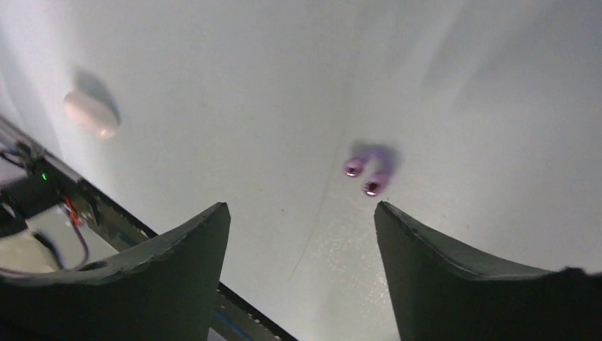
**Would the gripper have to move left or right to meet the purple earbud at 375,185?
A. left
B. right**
B

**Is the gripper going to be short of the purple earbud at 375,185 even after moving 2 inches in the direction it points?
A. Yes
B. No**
B

